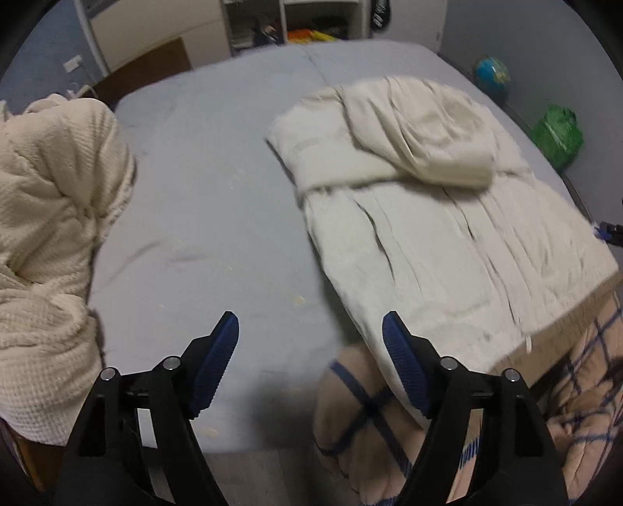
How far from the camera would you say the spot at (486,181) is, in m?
0.294 m
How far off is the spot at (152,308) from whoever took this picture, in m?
0.297 m
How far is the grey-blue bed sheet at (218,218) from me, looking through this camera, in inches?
14.1 in
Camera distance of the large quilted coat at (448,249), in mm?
279 mm
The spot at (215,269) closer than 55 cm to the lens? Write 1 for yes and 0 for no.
1
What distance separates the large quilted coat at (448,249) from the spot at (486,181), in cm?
14.8 cm
